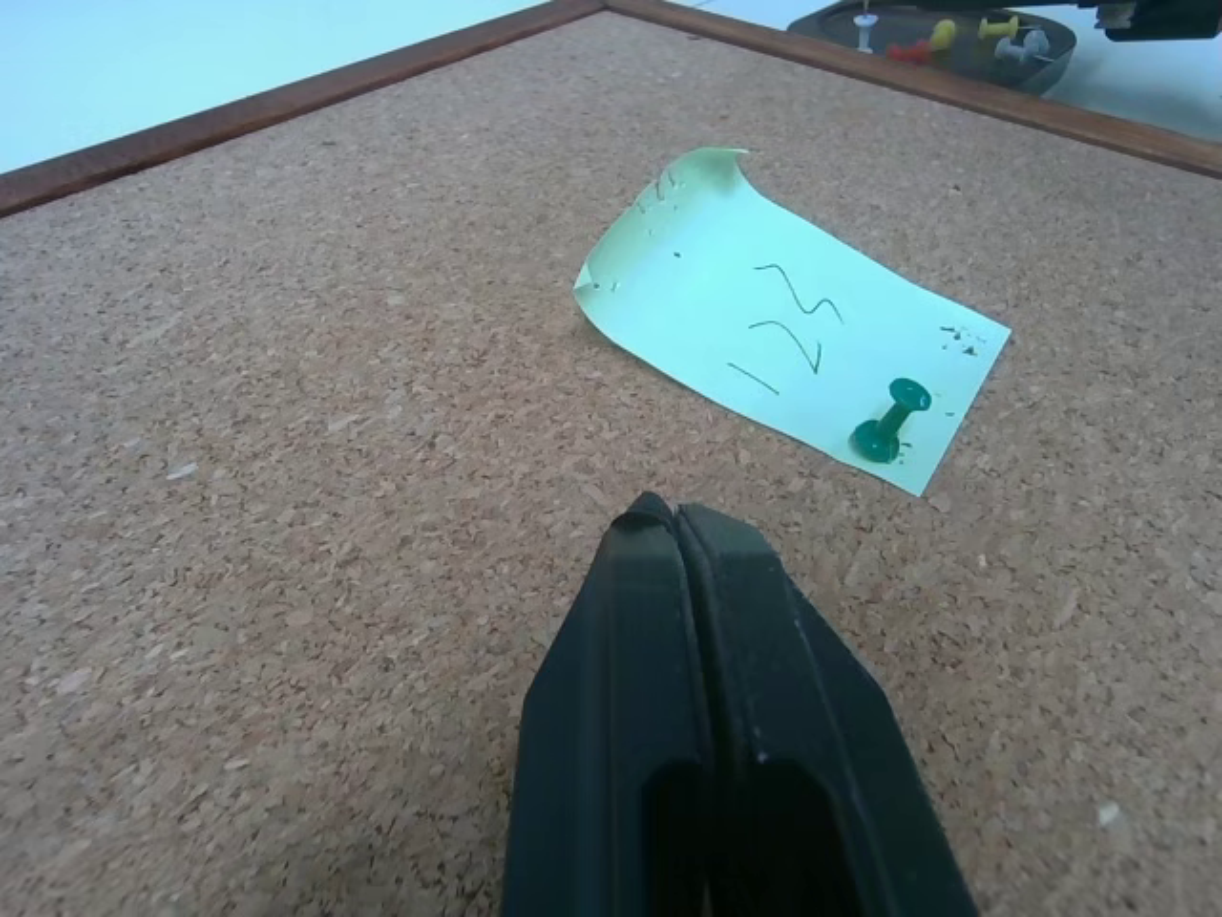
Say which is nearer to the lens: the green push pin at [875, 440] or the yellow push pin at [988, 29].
The green push pin is closer to the camera.

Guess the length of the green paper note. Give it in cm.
Maybe 7.1 cm.

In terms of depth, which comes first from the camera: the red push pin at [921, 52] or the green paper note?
The green paper note is in front.

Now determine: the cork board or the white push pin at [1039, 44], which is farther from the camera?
The white push pin.

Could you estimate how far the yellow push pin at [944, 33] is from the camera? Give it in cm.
Its depth is about 27.5 cm.

